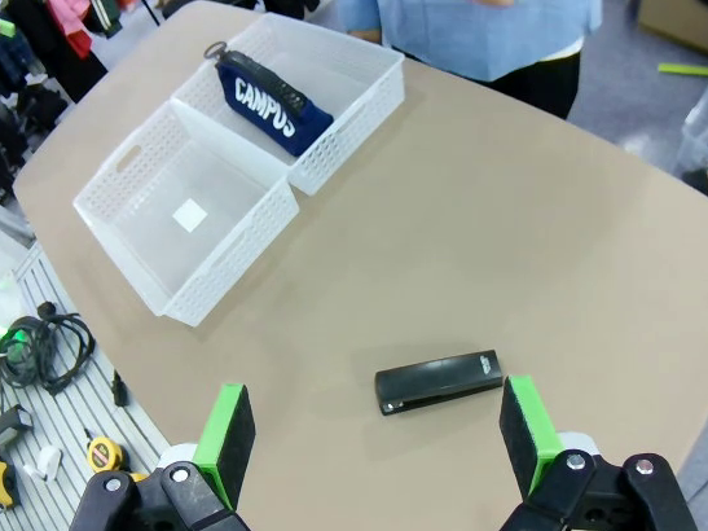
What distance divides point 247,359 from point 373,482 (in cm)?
19.2

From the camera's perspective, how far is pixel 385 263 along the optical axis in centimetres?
51.3

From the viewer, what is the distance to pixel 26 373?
2.413ft

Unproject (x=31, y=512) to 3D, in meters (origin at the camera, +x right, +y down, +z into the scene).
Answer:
(-0.593, 0.452, 0.627)

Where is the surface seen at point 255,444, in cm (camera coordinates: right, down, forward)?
(-10.4, 18.8, 46.1)

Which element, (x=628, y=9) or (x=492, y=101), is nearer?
(x=492, y=101)

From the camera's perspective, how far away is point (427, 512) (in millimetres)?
390

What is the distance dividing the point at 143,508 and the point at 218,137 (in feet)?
1.895

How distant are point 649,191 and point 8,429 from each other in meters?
1.085

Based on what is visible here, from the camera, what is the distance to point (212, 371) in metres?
0.511

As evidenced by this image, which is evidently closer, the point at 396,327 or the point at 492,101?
the point at 396,327

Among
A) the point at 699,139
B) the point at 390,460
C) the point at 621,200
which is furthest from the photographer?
the point at 699,139

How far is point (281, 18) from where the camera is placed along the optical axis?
2.188 ft

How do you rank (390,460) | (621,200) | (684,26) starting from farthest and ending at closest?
1. (684,26)
2. (621,200)
3. (390,460)

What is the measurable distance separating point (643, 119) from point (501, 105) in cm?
142.5

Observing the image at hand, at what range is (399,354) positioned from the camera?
0.465 meters

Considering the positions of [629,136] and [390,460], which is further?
[629,136]

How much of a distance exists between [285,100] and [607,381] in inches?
18.98

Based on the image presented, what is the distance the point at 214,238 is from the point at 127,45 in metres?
2.679

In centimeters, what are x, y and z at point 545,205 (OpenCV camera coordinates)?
(21.3, -6.7, 49.1)

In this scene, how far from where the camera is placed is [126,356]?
0.551m

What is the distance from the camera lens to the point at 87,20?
5.161 feet

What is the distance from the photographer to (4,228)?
1.944 metres
